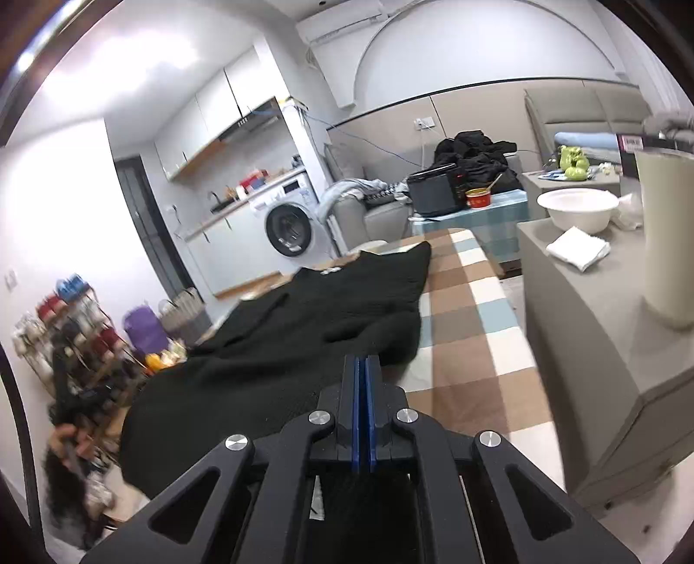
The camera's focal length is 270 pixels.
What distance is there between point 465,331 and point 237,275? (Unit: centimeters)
317.9
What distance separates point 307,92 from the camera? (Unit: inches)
80.6
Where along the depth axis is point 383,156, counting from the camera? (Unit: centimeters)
255.8
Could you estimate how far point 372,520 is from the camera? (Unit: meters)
0.151
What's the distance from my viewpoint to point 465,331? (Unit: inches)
12.8
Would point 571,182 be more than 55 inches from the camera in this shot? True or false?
false
